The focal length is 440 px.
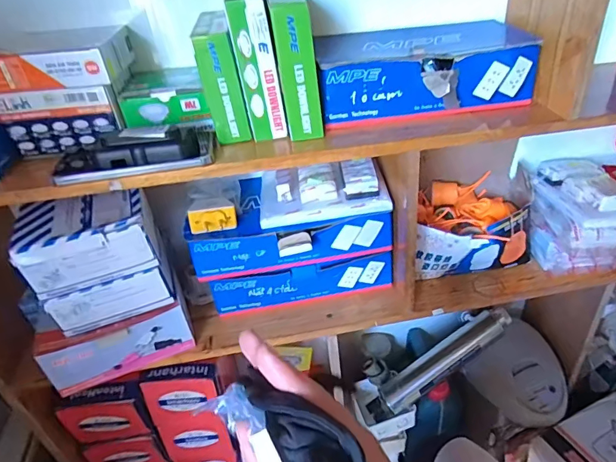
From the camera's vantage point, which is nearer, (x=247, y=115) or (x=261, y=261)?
(x=247, y=115)

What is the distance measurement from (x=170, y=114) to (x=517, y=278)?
1.955 feet

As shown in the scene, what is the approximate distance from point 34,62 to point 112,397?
1.725 ft

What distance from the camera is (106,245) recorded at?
0.56 meters

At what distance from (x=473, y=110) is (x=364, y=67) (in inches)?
6.49

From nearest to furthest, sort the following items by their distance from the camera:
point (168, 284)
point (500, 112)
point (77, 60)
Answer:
point (77, 60) < point (500, 112) < point (168, 284)

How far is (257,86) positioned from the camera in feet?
1.69

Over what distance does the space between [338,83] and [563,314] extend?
0.67 meters

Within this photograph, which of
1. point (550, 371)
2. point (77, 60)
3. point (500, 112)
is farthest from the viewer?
point (550, 371)

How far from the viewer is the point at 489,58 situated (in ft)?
1.69

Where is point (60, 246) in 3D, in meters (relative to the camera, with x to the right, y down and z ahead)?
(-0.282, 0.017, 0.544)

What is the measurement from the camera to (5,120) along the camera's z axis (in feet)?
1.78

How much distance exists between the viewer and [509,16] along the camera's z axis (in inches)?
24.27

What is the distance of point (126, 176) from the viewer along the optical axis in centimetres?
50.6

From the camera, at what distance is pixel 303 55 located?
1.604ft

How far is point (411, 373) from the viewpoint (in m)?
0.85

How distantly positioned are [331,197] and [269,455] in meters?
0.43

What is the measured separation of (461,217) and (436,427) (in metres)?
0.47

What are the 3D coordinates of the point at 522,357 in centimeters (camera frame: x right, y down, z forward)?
(43.8, 25.9, 86.3)

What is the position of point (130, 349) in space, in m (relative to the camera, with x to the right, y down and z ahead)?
(-0.241, 0.162, 0.644)

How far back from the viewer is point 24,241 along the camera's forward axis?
540 millimetres

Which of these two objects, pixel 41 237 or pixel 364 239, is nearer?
pixel 41 237

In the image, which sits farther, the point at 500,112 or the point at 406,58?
the point at 500,112
